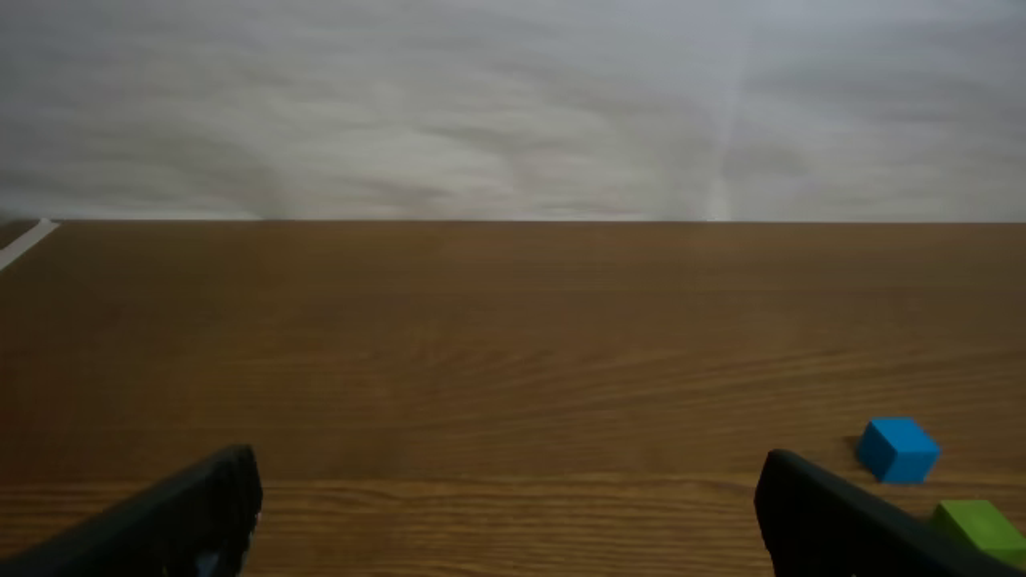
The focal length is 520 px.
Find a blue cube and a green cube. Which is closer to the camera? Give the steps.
Blue cube: pixel (900, 451), depth ≈ 29.3 cm
Green cube: pixel (967, 520), depth ≈ 25.8 cm
Comparison: 25.8 < 29.3
Closer: green cube
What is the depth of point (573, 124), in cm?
58.0
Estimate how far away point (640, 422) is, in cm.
34.7
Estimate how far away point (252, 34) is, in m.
0.523
